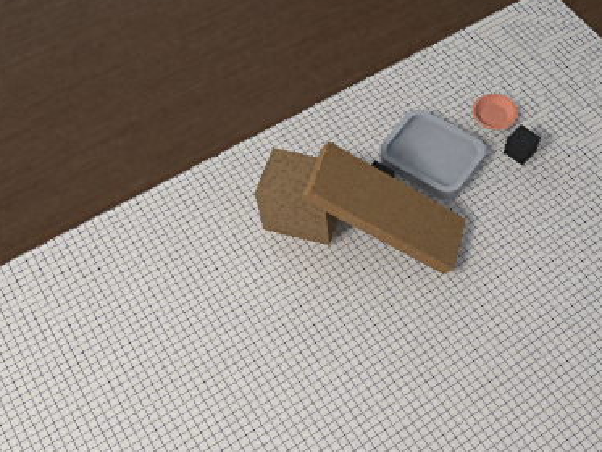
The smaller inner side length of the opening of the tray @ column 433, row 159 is 82 millimetres.
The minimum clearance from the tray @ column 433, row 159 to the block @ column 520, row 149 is 28 millimetres.
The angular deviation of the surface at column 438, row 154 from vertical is 90°.
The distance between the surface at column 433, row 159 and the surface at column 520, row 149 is 115 millimetres.
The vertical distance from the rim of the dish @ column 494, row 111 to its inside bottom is 8 millimetres.
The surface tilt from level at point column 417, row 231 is 31°.
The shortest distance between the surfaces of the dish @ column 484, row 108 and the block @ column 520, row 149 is 17 millimetres.
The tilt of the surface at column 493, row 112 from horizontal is 2°.
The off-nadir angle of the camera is 31°.
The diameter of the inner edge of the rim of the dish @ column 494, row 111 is 54 millimetres.
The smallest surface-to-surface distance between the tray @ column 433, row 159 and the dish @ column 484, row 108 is 28 millimetres.
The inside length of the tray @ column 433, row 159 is 107 millimetres.
